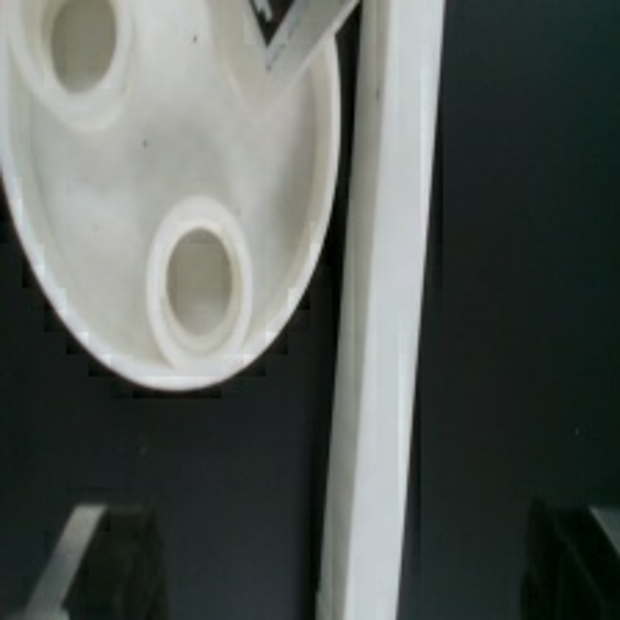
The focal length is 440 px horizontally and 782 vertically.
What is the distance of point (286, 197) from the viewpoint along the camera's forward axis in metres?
0.165

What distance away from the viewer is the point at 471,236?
196mm

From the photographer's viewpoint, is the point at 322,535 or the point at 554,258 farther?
the point at 554,258

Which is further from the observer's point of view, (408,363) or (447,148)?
(447,148)

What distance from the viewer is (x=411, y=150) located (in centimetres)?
15.4

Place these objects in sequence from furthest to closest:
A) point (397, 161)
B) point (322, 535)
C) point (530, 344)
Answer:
point (530, 344), point (322, 535), point (397, 161)

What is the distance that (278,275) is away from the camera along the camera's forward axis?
0.528ft

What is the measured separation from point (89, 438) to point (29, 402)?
0.021 m

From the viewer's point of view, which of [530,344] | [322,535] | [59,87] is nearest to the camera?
[59,87]

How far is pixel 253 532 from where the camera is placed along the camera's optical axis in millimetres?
177

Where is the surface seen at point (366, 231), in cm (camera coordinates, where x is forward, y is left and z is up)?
(15.7, -1.9, 1.5)

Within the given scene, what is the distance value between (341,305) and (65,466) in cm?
10.8

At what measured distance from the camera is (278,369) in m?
0.176

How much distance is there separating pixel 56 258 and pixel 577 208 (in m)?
0.219

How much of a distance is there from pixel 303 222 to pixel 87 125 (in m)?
0.075

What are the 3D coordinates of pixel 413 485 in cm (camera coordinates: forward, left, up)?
(19.5, -4.4, -4.5)

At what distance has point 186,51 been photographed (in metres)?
0.155

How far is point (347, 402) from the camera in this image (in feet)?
0.548

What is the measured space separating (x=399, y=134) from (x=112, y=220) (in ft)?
0.329

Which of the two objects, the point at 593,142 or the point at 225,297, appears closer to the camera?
the point at 225,297

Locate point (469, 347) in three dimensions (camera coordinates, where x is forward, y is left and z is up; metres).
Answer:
(0.198, -0.070, -0.011)

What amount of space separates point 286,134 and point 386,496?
0.083m

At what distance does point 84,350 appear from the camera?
15.8 centimetres
